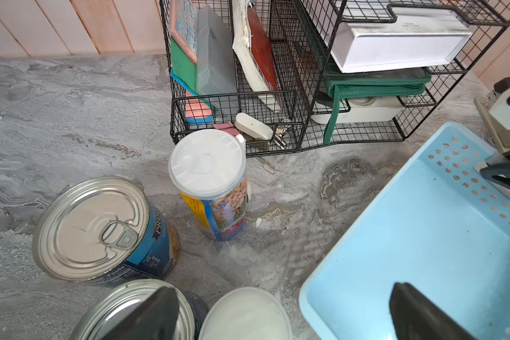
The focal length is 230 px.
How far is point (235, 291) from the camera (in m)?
0.169
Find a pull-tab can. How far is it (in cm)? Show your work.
Position in the image: (104, 238)
Opposite edges: (106, 177), (106, 282)
Span in the image = 282 - 177 = 105 px
Physical span ~ 8.7 cm
Depth = focal length * physical span / span in the image = 230 * 8.7 / 105 = 19.1 cm
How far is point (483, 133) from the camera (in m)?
0.470
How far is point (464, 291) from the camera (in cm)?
29.9
